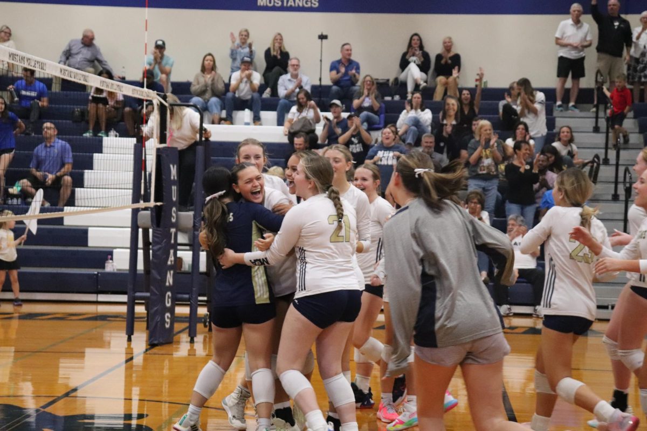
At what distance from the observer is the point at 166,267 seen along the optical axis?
303 inches

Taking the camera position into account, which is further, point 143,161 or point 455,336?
point 143,161

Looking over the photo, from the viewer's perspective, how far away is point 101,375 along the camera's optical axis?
6484 millimetres

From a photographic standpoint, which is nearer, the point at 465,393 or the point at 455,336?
the point at 455,336

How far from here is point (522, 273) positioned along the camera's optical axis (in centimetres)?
1066

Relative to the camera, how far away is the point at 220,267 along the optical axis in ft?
15.1

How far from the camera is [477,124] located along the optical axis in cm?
1248

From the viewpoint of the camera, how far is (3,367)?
6.74 meters

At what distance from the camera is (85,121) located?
11734mm

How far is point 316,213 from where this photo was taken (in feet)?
13.9

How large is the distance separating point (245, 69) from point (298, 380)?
11.7m

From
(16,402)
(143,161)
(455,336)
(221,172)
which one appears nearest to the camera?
(455,336)

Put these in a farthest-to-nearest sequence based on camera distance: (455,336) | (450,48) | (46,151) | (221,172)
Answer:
(450,48) → (46,151) → (221,172) → (455,336)

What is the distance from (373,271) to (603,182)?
896cm

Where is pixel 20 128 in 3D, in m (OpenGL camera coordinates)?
(-3.50, 1.01, -8.87)

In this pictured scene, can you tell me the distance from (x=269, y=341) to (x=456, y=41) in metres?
13.3

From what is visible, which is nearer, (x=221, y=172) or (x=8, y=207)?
(x=221, y=172)

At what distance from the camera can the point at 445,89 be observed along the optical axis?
1498 centimetres

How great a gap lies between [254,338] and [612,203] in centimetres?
975

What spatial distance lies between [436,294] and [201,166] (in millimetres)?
4992

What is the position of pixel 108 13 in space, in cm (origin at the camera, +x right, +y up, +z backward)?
(-473, 445, -1689)

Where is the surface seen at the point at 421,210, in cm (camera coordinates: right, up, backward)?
(44, 2, -344)

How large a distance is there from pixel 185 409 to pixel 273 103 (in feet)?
34.2
